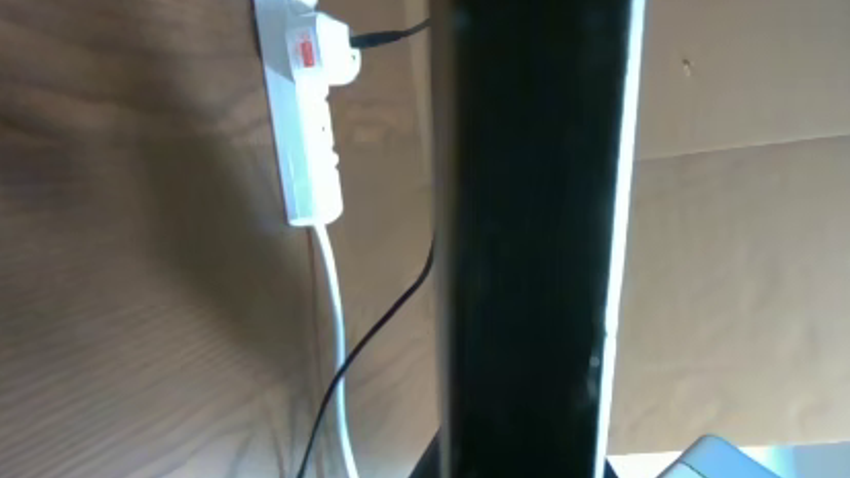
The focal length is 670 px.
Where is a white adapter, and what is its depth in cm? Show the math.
Position in the image: (311, 58)
Endpoints: (268, 88), (355, 74)
Apparent size = √((355 − 268)² + (88 − 74)²) = 88 px
Real size ≈ 6.5 cm
Distance from the camera = focal length × real size ÷ apparent size = 670 × 6.5 ÷ 88 = 49.5 cm
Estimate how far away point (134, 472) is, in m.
0.314
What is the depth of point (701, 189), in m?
0.915
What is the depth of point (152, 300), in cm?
34.1
